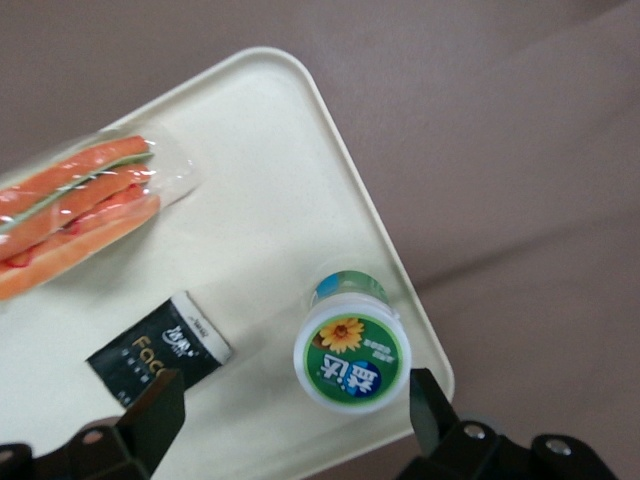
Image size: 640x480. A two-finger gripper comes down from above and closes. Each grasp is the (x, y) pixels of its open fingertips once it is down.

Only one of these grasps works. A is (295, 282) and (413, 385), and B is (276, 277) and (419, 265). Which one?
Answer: A

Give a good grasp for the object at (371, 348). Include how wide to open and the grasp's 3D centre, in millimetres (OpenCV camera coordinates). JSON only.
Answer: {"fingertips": [[280, 339], [420, 336]], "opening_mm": 75, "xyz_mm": [14, 52, 206]}

